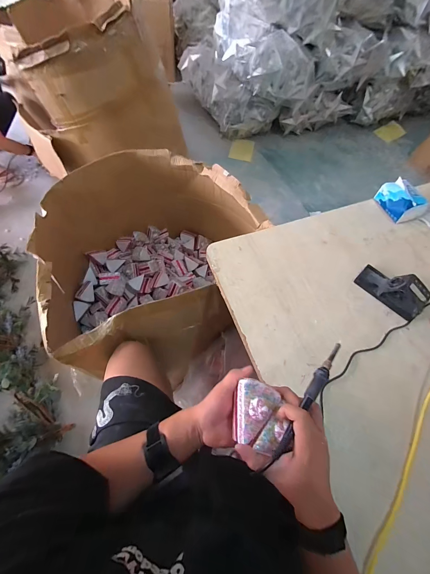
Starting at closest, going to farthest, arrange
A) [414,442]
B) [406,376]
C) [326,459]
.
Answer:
[326,459], [414,442], [406,376]

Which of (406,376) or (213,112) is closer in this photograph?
(406,376)

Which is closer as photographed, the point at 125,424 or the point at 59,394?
the point at 125,424

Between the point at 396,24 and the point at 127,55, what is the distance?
2.053 m

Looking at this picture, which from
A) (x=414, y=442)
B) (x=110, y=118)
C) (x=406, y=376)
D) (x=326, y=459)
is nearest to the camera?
(x=326, y=459)

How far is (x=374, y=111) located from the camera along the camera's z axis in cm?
218.8

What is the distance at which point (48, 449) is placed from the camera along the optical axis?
3.340 ft

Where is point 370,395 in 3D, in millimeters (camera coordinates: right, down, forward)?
(340, 238, 566)

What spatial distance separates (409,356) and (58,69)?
154.1cm

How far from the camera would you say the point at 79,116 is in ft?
3.835

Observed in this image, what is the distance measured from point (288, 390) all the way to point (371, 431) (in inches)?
11.22

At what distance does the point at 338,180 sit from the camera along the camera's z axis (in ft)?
6.718

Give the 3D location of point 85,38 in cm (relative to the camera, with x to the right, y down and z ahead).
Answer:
(-50.0, -96.2, 100.1)

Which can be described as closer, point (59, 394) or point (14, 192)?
point (59, 394)

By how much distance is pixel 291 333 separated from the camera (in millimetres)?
636

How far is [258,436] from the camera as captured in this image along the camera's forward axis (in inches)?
14.48

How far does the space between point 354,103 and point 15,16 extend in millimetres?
2397

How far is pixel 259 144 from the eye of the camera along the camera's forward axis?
7.589ft

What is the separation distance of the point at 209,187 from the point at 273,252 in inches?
22.34

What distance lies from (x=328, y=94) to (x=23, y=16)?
201.7cm

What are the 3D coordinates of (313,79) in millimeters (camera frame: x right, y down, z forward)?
(716, -1499, 1871)

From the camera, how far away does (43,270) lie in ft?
2.550

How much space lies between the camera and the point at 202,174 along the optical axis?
108.1cm
